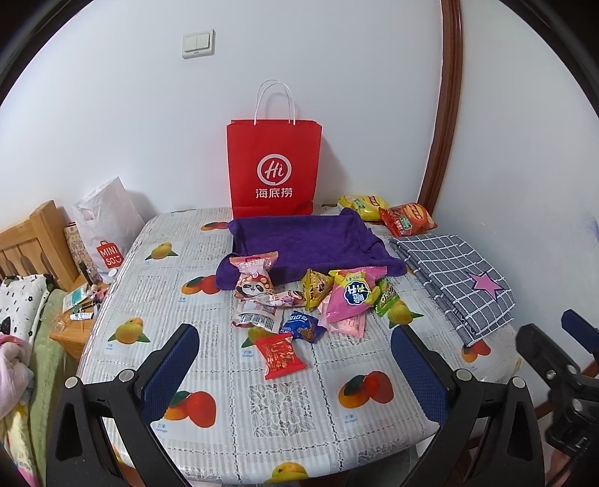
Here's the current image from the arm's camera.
**Question:** Work out how far the red packet seen at 277,350 is from the blue packet seen at 304,327. Report lengths in centimetres. No need to be exact. Answer in JSON.
**Answer:** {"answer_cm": 7}

**Question:** depth from camera for the pink packet seen at 356,291
Report lengths in centimetres. No need to be exact. Answer in JSON.
**Answer:** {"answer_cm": 34}

**Question:** What is the real-world size of the blue packet seen at 304,327 at its longest in centimetres? No need to be exact. Answer in JSON.
**Answer:** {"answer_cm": 6}

